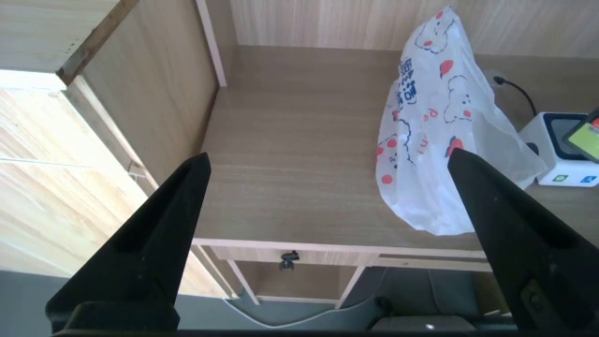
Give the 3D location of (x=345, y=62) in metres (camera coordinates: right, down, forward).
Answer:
(0.107, -0.252, 0.696)

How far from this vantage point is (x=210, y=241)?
18.28 inches

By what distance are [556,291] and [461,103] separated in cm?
39.4

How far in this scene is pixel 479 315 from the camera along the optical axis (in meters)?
1.06

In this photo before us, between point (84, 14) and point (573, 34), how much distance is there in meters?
0.89

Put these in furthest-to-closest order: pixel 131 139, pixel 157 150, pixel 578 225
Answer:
pixel 578 225 → pixel 157 150 → pixel 131 139

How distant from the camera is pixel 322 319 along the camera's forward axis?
1051mm

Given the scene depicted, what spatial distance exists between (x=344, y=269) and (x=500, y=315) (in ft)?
1.82

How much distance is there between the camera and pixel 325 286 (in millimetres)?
1004

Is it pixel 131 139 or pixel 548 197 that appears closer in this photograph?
pixel 131 139

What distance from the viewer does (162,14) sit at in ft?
1.36

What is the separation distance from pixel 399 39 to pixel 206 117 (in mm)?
451

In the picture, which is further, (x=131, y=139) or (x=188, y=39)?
(x=188, y=39)

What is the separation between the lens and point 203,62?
1.855 feet

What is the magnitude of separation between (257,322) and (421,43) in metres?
0.95

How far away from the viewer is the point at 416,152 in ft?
1.50

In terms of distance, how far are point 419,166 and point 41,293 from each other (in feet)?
4.35

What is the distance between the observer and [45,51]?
28.4cm

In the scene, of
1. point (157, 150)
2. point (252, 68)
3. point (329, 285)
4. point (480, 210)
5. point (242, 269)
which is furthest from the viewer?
point (329, 285)

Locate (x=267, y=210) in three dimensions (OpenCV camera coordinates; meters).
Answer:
(-0.047, 0.055, 0.485)

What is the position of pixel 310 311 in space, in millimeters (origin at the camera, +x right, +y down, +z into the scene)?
(42, 463, 1064)

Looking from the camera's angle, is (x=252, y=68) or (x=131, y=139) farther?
(x=252, y=68)

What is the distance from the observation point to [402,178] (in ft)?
1.51
